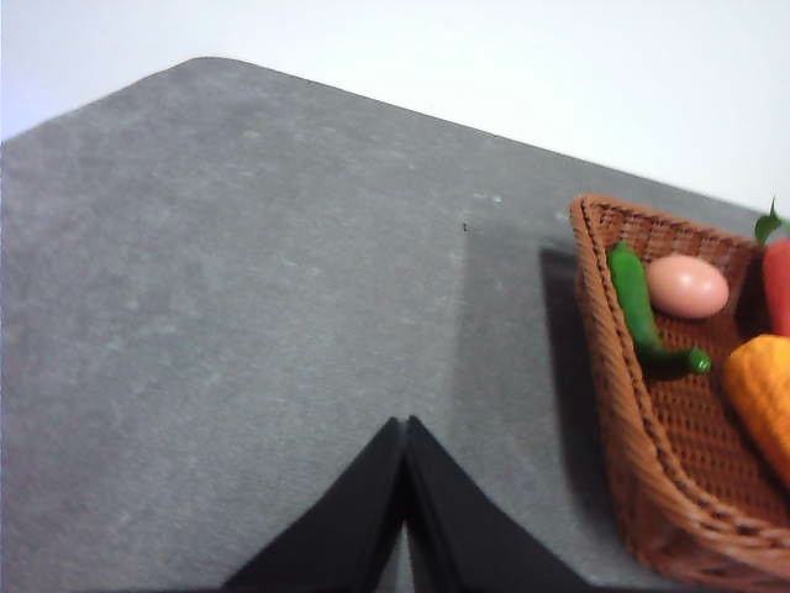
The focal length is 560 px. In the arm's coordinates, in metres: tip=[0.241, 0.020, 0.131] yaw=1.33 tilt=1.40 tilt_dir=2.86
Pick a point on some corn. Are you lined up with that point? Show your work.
Corn: pixel (763, 402)
Going straight down, the gripper lands: below the picture
Offset right in the picture ≈ 0.216 m
Offset up in the picture ≈ 0.142 m
Picture right, in the arm's axes = (cos(yaw), sin(yaw)) = (cos(1.33), sin(1.33)) = (0.238, 0.971)
Picture up, in the arm's axes = (-sin(yaw), cos(yaw)) = (-0.971, 0.238)
Move = offset right · picture right + offset up · picture up = 0.216 · (0.238, 0.971) + 0.142 · (-0.971, 0.238) = (-0.086, 0.244) m
Target = tip + move = (0.241, 0.020) + (-0.086, 0.244) = (0.155, 0.264) m
Distance to move = √((-0.086)² + 0.244²) = 0.259 m
Lined up (within 0.02 m)? 0.259 ≥ 0.02, so no
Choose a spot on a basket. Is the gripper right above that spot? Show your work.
Basket: pixel (616, 407)
Going straight down, the gripper lands: below the picture
Offset right in the picture ≈ 0.104 m
Offset up in the picture ≈ 0.091 m
Picture right, in the arm's axes = (cos(yaw), sin(yaw)) = (cos(1.33), sin(1.33)) = (0.238, 0.971)
Picture up, in the arm's axes = (-sin(yaw), cos(yaw)) = (-0.971, 0.238)
Move = offset right · picture right + offset up · picture up = 0.104 · (0.238, 0.971) + 0.091 · (-0.971, 0.238) = (-0.064, 0.123) m
Target = tip + move = (0.241, 0.020) + (-0.064, 0.123) = (0.177, 0.143) m
Distance to move = √((-0.064)² + 0.123²) = 0.139 m
Lined up (within 0.02 m)? 0.139 ≥ 0.02, so no
